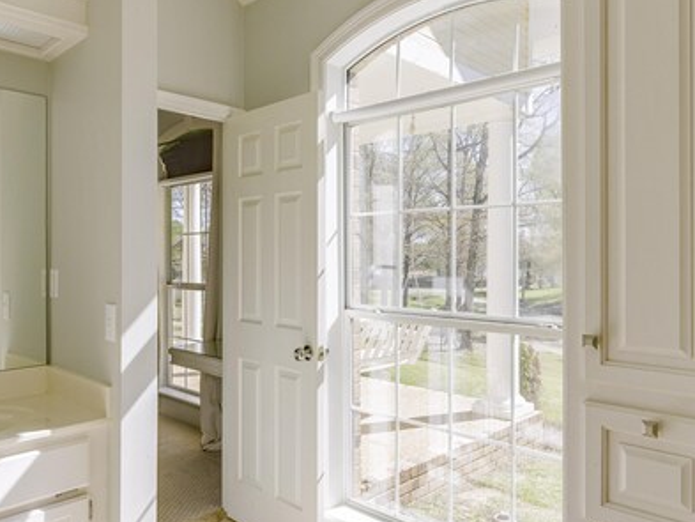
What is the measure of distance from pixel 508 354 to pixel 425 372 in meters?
0.43

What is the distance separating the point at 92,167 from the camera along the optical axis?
2134 mm

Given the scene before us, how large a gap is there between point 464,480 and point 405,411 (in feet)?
1.30

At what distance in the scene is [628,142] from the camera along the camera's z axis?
126cm

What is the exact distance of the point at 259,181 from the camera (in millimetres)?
2900

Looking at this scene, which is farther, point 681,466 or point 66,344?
point 66,344

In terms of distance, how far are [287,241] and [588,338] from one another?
173 centimetres

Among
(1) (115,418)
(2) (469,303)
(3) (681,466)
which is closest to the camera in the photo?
(3) (681,466)

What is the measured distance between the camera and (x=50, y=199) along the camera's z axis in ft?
7.90

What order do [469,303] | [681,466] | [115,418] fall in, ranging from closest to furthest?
[681,466], [115,418], [469,303]

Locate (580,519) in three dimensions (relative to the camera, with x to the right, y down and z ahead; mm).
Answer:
(539, 599, 1279)

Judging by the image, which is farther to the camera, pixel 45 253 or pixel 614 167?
pixel 45 253

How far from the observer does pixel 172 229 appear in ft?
16.6

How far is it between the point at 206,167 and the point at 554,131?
128 inches

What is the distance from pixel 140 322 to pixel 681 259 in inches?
65.2

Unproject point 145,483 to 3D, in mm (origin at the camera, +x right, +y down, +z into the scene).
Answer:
(-733, 811, 1970)

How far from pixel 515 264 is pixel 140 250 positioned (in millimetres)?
1408

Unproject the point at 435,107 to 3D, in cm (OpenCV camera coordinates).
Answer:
(38, -65, 249)

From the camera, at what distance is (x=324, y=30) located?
9.16 feet

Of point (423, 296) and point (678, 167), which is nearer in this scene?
point (678, 167)

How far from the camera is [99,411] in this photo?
1993 mm

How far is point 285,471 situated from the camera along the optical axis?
273 centimetres

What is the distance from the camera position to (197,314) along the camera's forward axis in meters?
4.89
